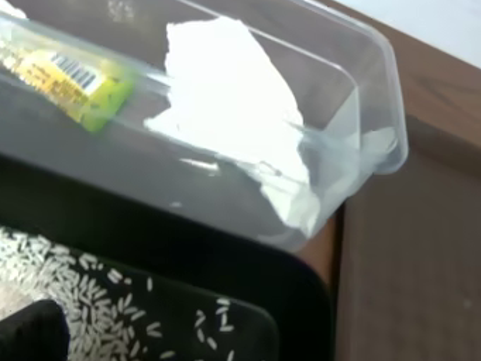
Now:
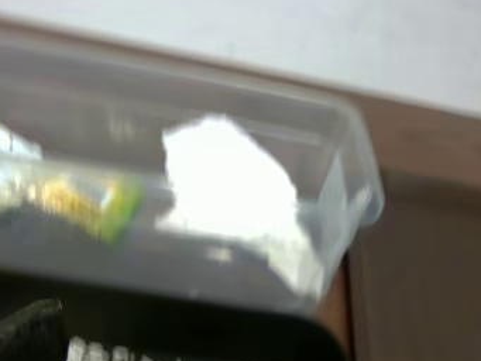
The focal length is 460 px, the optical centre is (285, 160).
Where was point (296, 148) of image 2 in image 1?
[312, 71]
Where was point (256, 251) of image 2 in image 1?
[249, 172]
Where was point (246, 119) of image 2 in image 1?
[260, 29]
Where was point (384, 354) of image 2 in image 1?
[364, 304]
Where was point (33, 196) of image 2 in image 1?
[11, 61]
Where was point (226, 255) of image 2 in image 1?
[216, 171]
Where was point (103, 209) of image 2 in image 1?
[90, 94]
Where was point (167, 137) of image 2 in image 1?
[171, 27]
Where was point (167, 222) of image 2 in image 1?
[157, 123]
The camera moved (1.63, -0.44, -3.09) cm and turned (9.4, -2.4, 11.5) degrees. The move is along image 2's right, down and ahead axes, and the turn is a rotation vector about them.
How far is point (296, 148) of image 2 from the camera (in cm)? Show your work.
In image 1: (312, 71)
Lens distortion: small
With the camera's turn undone = (312, 71) rotated by (-9.4, 2.4, -11.5) degrees = (320, 142)
Disparity in x = 320 - 296 = 24 px
Pixels from centre = 320 - 285 = 35 px
Depth = (focal length × move right - pixels from centre × move ahead) / disparity = (460 × 1.63 - 35 × (-3.09)) / 24 = (749.8 - (-108.15)) / 24 = 857.95 / 24 = 35.7 cm
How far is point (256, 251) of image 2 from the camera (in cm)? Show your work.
In image 1: (249, 172)
Lens distortion: small
With the camera's turn undone = (249, 172) rotated by (-9.4, 2.4, -11.5) degrees = (279, 253)
Disparity in x = 279 - 256 = 23 px
Pixels from centre = 279 - 285 = -6 px
Depth = (focal length × move right - pixels from centre × move ahead) / disparity = (460 × 1.63 - (-6) × (-3.09)) / 23 = (749.8 - 18.54) / 23 = 731.26 / 23 = 31.8 cm
